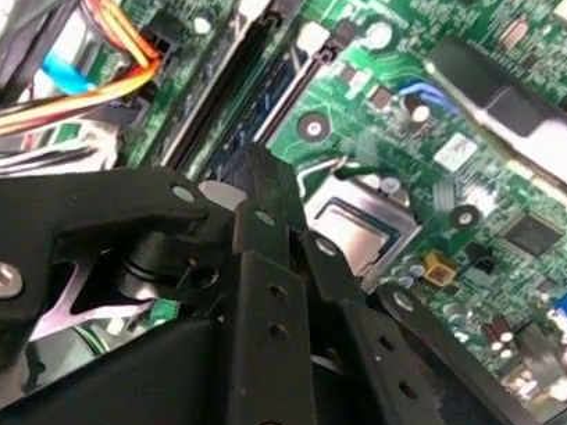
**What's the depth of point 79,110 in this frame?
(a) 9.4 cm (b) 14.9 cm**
(b) 14.9 cm

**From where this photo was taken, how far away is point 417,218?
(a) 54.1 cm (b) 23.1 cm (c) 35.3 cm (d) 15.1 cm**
(b) 23.1 cm

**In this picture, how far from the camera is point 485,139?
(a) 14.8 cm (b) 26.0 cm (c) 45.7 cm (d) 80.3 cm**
(a) 14.8 cm

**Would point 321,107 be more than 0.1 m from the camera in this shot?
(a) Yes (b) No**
(a) Yes

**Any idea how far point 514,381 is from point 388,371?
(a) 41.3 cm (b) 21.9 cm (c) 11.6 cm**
(b) 21.9 cm

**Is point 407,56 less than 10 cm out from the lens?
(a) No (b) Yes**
(a) No

